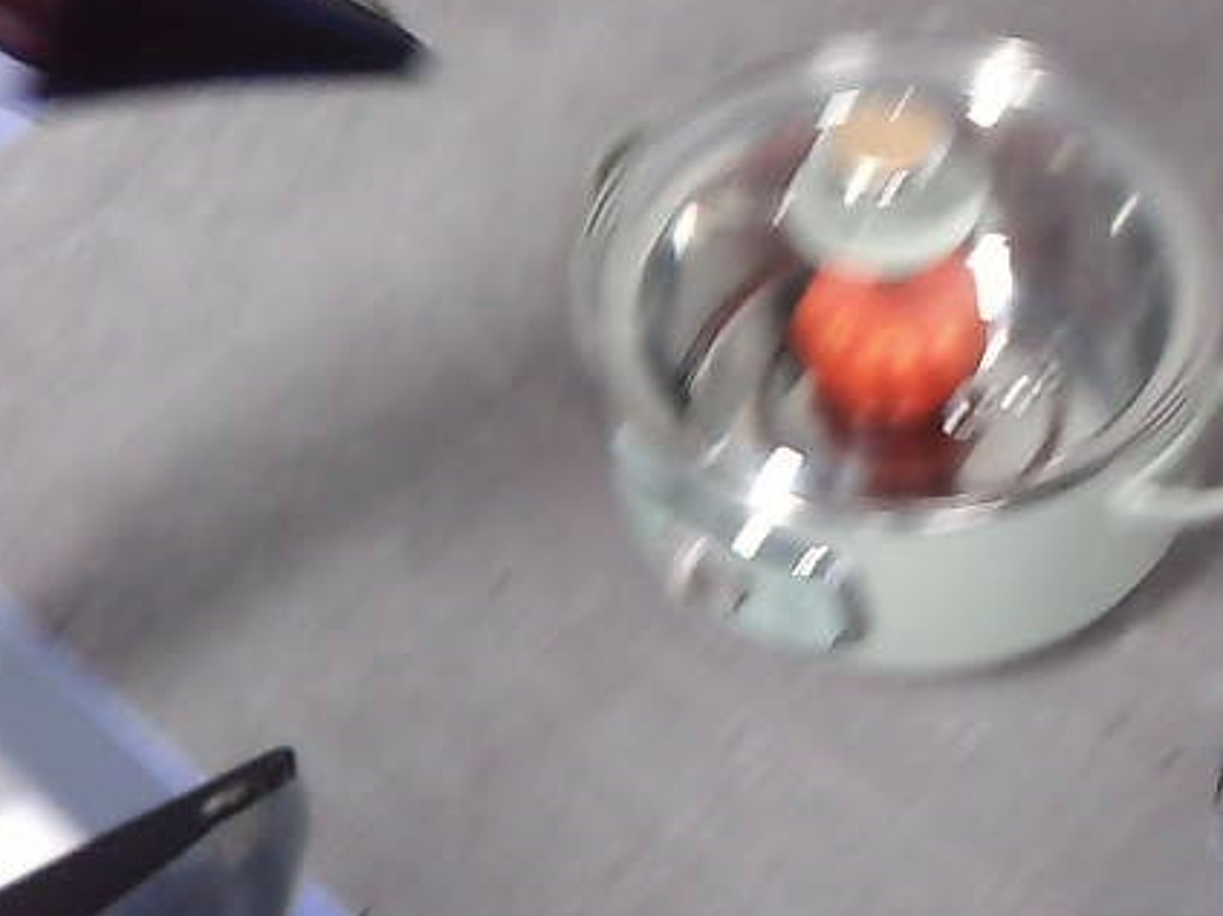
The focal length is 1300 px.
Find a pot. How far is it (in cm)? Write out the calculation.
Position in the image: (975, 602)
Edges: (621, 489), (1206, 219)
Size in pixels = sqrt((1206 - 621)**2 + (489 - 219)**2) = 644 px
Physical size ~ 24.0 cm
Depth = focal length * physical size / size in pixels = 1300 * 24.0 / 644 = 48.4 cm
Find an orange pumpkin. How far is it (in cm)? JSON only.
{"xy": [889, 345], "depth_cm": 51.0}
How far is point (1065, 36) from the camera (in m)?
0.74
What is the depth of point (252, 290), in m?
0.71
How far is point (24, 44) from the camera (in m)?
0.30
